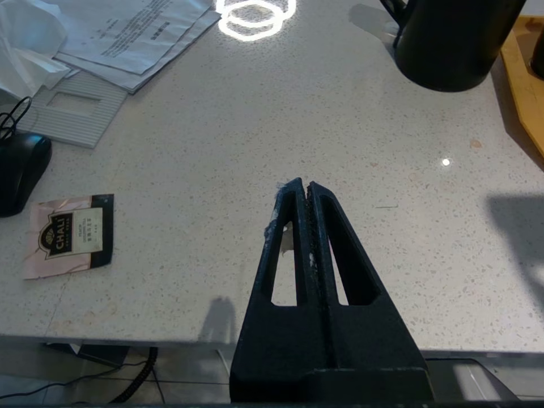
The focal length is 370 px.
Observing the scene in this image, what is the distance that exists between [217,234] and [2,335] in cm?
22.5

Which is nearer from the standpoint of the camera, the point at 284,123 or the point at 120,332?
the point at 120,332

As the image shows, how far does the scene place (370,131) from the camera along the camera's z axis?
0.459 metres

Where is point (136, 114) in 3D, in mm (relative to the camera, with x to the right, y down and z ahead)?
(-177, -116, 475)

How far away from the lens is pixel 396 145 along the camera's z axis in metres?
0.446

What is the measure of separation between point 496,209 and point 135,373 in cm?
102.8

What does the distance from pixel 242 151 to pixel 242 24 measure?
25.3cm

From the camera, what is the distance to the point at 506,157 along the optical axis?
0.434m

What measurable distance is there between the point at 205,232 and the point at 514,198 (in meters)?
0.345

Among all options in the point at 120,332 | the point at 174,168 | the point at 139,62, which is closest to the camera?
the point at 120,332

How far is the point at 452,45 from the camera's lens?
439 mm

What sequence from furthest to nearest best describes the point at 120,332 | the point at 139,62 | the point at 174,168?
the point at 139,62, the point at 174,168, the point at 120,332

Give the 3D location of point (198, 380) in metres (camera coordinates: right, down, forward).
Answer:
(-0.210, 0.500, 1.021)

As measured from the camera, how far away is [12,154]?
0.418m

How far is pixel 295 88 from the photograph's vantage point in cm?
49.8

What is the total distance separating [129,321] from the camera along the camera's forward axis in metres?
0.345

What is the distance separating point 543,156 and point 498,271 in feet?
0.520

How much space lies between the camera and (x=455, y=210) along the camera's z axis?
399 mm

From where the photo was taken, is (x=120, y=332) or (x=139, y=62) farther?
(x=139, y=62)

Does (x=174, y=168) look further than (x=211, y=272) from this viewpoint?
Yes

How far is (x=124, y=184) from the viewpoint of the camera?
16.56 inches

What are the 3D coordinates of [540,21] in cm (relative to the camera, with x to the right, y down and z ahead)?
(39.6, -26.9, 53.6)

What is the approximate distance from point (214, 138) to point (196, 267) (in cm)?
16.9
